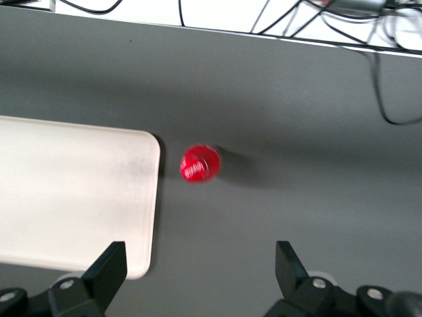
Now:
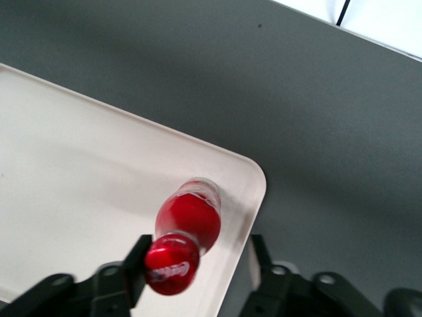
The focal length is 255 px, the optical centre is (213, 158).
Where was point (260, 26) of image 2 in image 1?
[131, 41]
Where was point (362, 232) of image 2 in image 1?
[232, 163]
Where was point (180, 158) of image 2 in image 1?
[99, 144]
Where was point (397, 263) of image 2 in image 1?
[262, 178]
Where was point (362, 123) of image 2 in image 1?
[213, 89]
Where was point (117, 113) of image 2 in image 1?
[49, 125]
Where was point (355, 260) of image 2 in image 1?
[233, 183]
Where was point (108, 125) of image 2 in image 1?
[46, 135]
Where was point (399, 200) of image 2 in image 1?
[252, 135]
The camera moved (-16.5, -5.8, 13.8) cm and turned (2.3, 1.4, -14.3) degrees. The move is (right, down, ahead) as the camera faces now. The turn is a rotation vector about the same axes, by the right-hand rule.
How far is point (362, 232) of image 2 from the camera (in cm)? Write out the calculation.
In image 1: (232, 163)
Lens distortion: small
Corrected for the turn = (232, 163) rotated by (-2.3, -1.4, 14.3) degrees = (223, 177)
Disparity in x = 223 - 362 = -139 px
Pixels from centre = 223 - 213 = 10 px
Depth = (focal length * move right - pixels from centre * move ahead) / disparity = (255 * (-16.5) - 10 * 13.8) / (-139) = (-4207.5 - 138) / (-139) = -4345.5 / (-139) = 31.3 cm
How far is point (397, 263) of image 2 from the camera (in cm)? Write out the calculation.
In image 1: (262, 178)
Lens distortion: small
Corrected for the turn = (262, 178) rotated by (-2.3, -1.4, 14.3) degrees = (248, 199)
Disparity in x = 248 - 397 = -149 px
Pixels from centre = 248 - 213 = 35 px
Depth = (focal length * move right - pixels from centre * move ahead) / disparity = (255 * (-16.5) - 35 * 13.8) / (-149) = (-4207.5 - 483) / (-149) = -4690.5 / (-149) = 31.5 cm
